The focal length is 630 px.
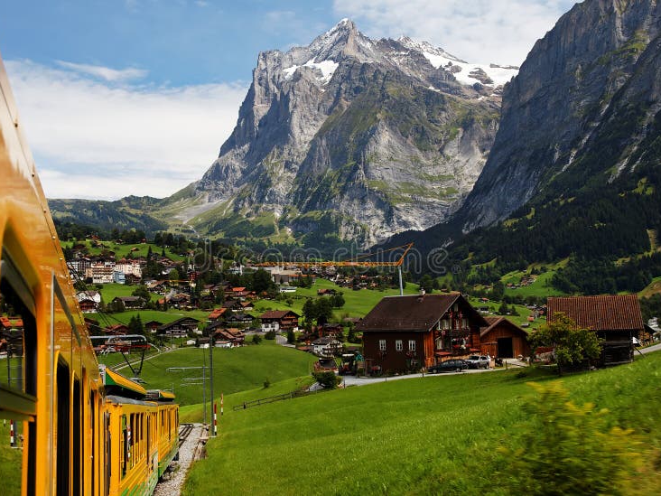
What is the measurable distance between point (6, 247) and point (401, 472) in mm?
12727

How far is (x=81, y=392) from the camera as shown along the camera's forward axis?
6766 millimetres

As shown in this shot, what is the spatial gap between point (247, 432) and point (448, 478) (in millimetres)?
34468

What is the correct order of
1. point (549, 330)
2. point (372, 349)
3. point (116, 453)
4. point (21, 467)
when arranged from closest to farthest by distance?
point (21, 467) < point (116, 453) < point (549, 330) < point (372, 349)

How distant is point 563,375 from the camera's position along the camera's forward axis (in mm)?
45422

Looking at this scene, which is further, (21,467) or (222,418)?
(222,418)

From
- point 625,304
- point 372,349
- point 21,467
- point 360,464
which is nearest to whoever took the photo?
point 21,467

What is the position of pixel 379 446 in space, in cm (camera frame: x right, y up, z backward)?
(165, -667, -2111)

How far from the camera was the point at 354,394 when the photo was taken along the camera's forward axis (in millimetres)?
55181

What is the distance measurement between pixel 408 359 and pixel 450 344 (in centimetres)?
616

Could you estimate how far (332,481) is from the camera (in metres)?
18.2

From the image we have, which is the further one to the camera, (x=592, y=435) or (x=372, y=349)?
(x=372, y=349)

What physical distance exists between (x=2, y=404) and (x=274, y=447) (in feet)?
104

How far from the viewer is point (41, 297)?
15.0ft

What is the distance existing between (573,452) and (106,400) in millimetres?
6922

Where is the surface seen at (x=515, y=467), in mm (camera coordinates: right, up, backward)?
(2095, -2490, -7150)

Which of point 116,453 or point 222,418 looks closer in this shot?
point 116,453

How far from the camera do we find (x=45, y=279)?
4.70 metres

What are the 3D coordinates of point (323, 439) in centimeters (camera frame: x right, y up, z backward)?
(-34, -966, -3172)

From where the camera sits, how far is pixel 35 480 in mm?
4219

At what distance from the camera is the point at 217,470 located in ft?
91.9

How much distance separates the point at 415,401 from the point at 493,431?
86.9ft

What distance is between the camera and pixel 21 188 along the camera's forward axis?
4.00 metres
